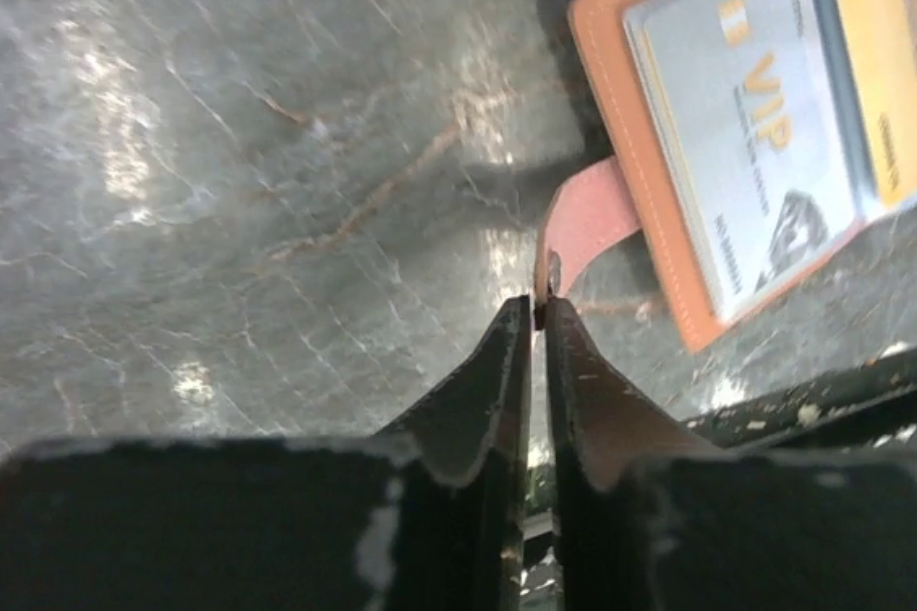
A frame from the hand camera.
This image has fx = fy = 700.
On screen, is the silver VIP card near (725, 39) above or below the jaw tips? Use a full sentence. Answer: In the frame, the silver VIP card near (725, 39) is above the jaw tips.
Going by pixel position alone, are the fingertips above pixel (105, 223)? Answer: No.
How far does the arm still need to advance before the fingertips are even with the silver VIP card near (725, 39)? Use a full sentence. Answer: The forward offset of the silver VIP card from the gripper's fingertips along the gripper's pointing direction is 7.0 cm.
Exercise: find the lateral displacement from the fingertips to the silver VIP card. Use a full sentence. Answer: The arm's lateral step to align the jaws with the silver VIP card is 4.8 cm to the right.
